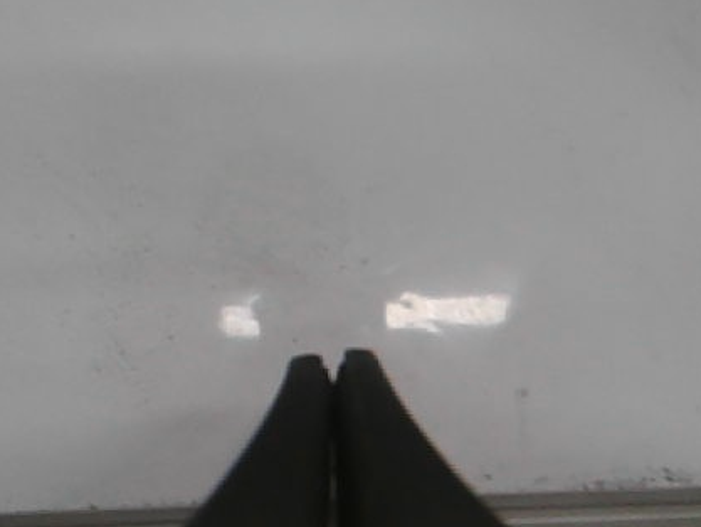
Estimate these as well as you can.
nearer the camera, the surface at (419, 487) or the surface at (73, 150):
The surface at (419, 487)
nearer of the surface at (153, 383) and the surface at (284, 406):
The surface at (284, 406)
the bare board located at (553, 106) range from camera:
0.147 m
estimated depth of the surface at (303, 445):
0.089 m
